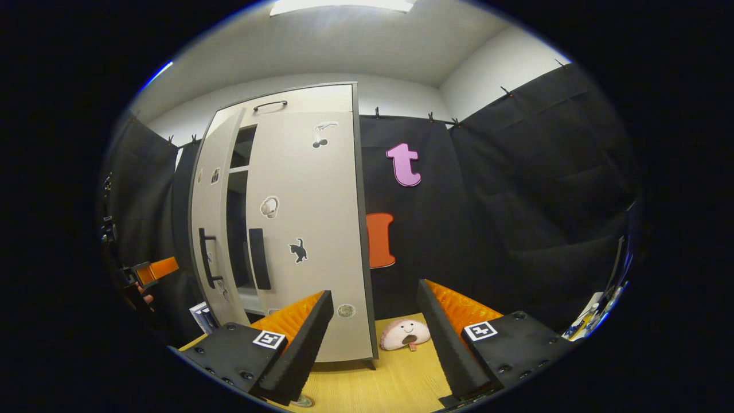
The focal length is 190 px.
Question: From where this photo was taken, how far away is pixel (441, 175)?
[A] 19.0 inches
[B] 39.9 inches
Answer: B

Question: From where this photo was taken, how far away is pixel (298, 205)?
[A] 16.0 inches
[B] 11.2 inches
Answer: A

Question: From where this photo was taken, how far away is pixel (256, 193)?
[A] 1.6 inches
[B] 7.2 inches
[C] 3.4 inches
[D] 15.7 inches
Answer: D

